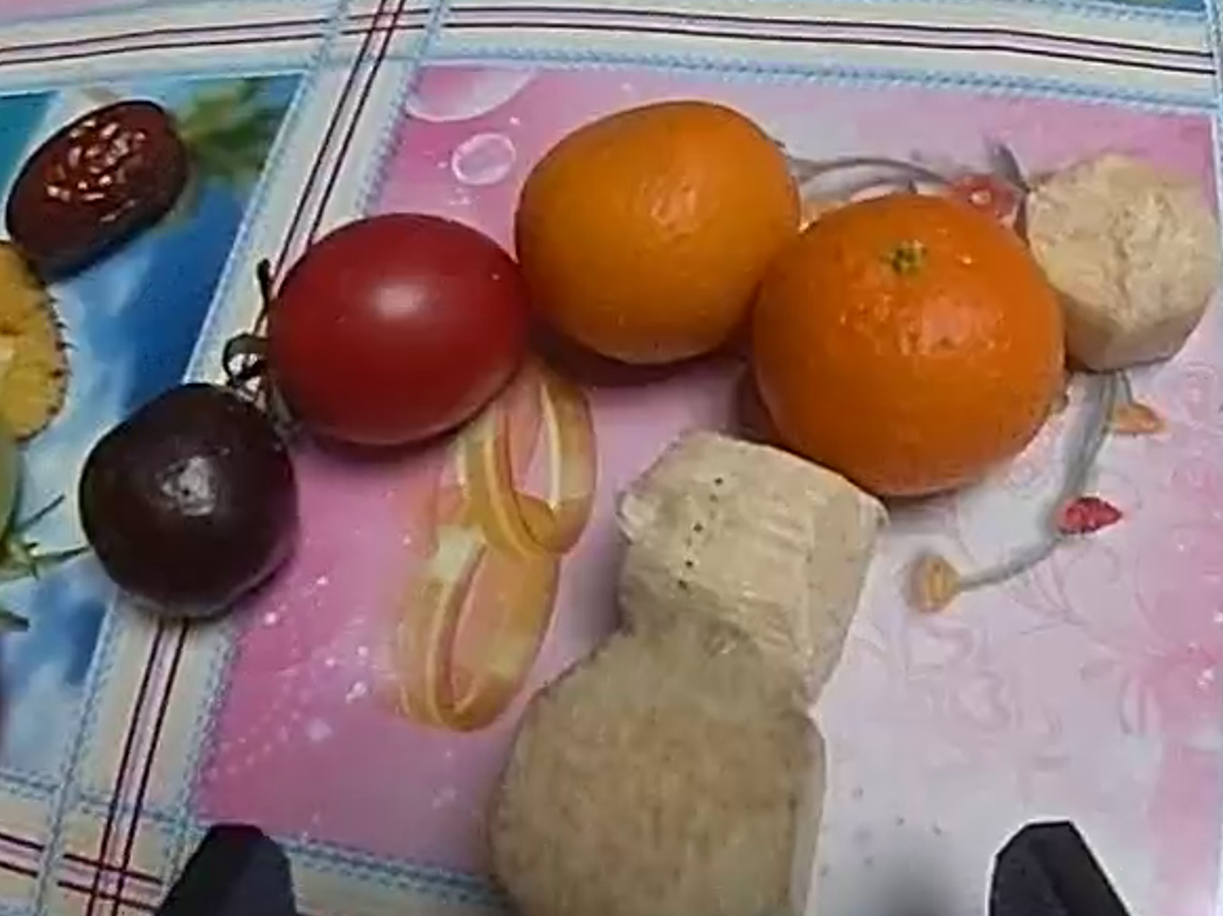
grip width for the orange @ (912,356) - 1.4 inches
